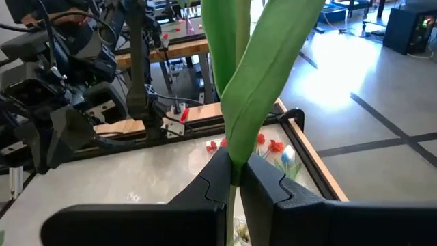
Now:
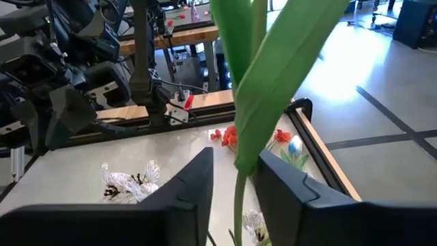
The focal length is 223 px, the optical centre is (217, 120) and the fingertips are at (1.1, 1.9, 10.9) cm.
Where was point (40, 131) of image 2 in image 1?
[42, 150]
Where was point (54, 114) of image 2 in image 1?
[54, 133]
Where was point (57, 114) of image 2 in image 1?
[58, 133]
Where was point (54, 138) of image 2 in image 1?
[56, 156]
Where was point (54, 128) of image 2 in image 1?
[56, 147]
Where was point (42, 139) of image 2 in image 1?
[44, 158]
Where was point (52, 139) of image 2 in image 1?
[53, 157]
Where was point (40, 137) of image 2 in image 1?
[42, 155]
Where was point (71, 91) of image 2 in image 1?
[71, 112]
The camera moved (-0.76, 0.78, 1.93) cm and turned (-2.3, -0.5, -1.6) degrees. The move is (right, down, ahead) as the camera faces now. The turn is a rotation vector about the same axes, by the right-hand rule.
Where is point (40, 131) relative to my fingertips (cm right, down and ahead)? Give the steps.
Same point in image 1: (42, 150)
Lens distortion: small
Without the rotation = (42, 150) rotated by (2.3, 0.5, 1.6) degrees = (45, 136)
Shift in x = 45 - 40 = 5 px, too small to triangulate
Depth: about 25.5 cm
Right of the camera: about -20.5 cm
Down from the camera: about 1.3 cm
From the fingertips = (right, down, depth) - fingertips = (-20.5, 1.3, 25.5) - (1.1, 1.9, 10.9) = (-21.6, -0.6, 14.6) cm
Would closing now pinch that exact spot? no
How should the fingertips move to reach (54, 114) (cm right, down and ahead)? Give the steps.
Same point in image 1: (54, 133)
Lens distortion: small
Without the rotation = (54, 133) rotated by (2.3, 0.5, 1.6) degrees = (57, 119)
Shift in y = 119 - 114 = 5 px, too small to triangulate
Depth: about 26.0 cm
Right of the camera: about -19.3 cm
Down from the camera: about -0.7 cm
From the fingertips = (right, down, depth) - fingertips = (-19.3, -0.7, 26.0) - (1.1, 1.9, 10.9) = (-20.4, -2.6, 15.1) cm
Would closing now pinch that exact spot? no
